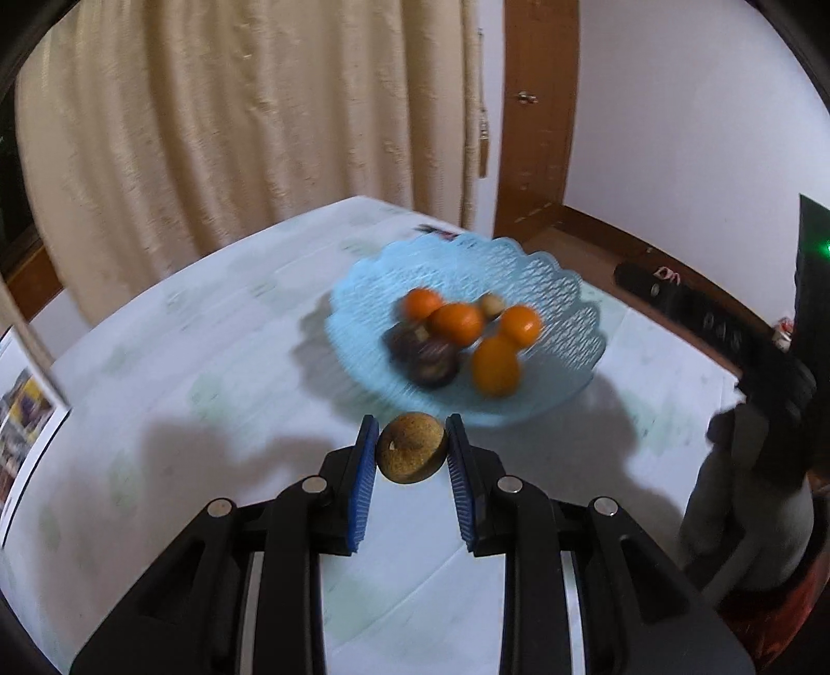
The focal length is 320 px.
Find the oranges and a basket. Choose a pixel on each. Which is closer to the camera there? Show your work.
Oranges: pixel (496, 364), depth ≈ 21.9 cm
Basket: pixel (566, 291), depth ≈ 25.7 cm
Comparison: 21.9 < 25.7
Answer: oranges
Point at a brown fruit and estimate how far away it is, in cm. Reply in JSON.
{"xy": [411, 453], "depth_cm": 10.5}
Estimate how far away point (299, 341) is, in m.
0.284
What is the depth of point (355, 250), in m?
0.400
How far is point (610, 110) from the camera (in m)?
1.393
